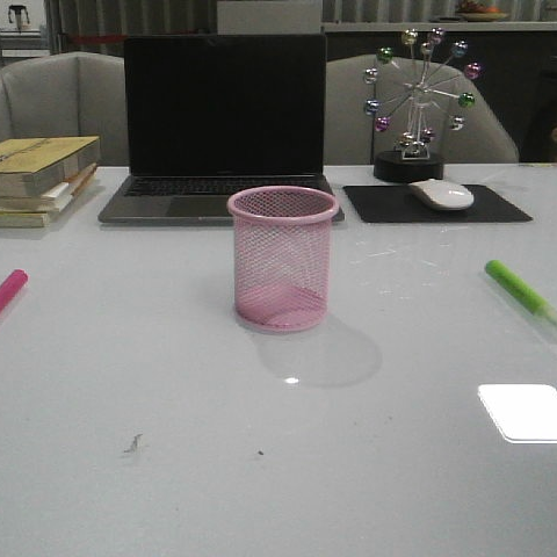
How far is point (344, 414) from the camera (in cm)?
37.3
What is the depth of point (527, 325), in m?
0.472
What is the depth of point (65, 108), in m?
1.236
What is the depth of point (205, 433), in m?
0.355
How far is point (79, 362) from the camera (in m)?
0.429
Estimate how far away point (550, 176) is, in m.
0.911
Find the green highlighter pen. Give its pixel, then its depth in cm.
(498, 272), 53.5 cm
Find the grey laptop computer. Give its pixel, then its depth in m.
(212, 118), 0.869 m
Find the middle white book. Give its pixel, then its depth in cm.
(56, 199), 70.5 cm
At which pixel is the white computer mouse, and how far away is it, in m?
(442, 194), 0.733 m
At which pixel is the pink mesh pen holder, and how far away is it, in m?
(282, 233), 0.427 m
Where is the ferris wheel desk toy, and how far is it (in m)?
(411, 163), 0.868 m
